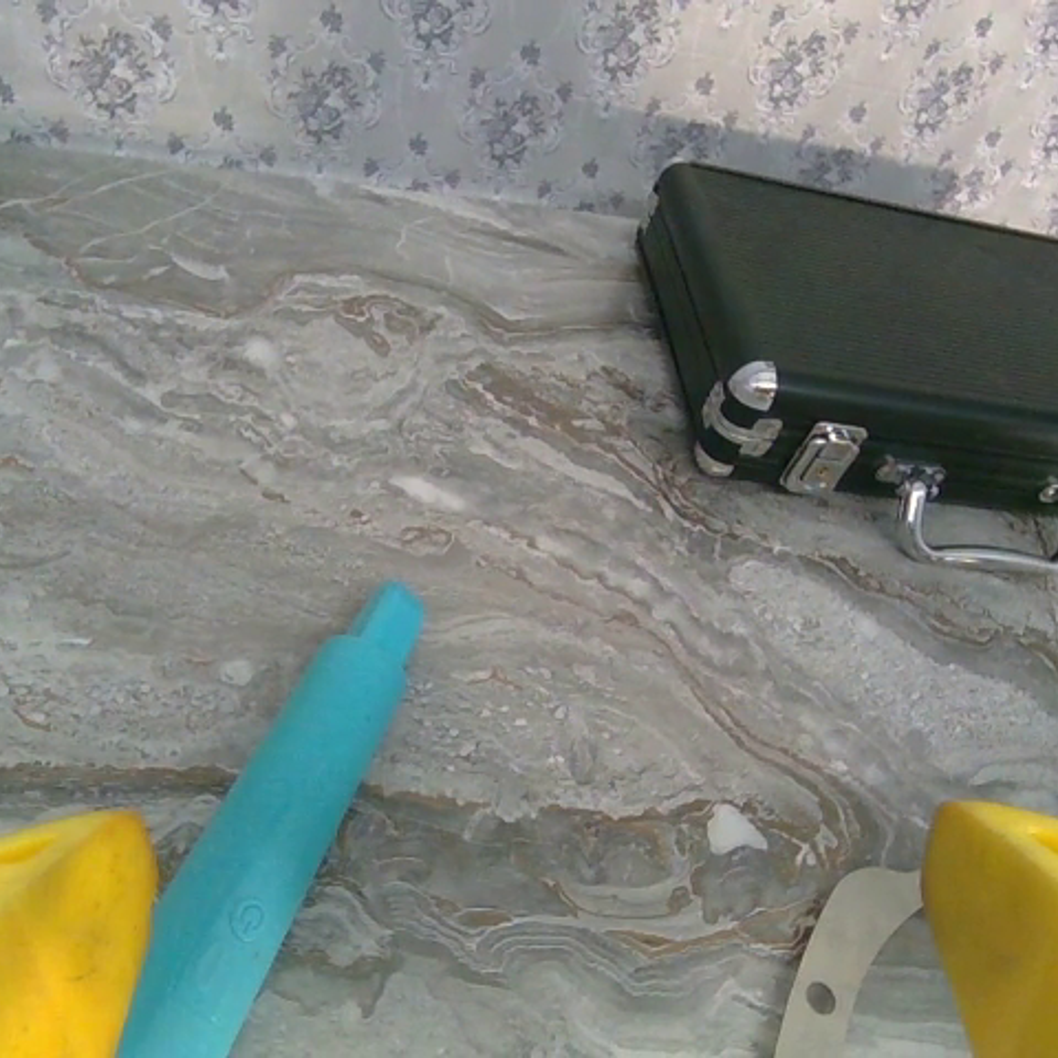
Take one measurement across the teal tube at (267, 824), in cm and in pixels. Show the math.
Real size ≈ 3.1 cm
Edges: (224, 803), (325, 852)
Size in the image = √((325 - 224)² + (852 - 803)²) = 112 px
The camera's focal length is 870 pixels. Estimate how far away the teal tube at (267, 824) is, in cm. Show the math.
Distance = focal length · real size / size in the image = 870 · 3.1 / 112 = 24.1 cm
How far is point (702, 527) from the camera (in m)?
0.39
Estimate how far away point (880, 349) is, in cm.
40.7
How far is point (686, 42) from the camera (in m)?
0.52
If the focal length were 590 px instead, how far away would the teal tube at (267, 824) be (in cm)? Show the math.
Distance = focal length · real size / size in the image = 590 · 3.1 / 112 = 16.3 cm
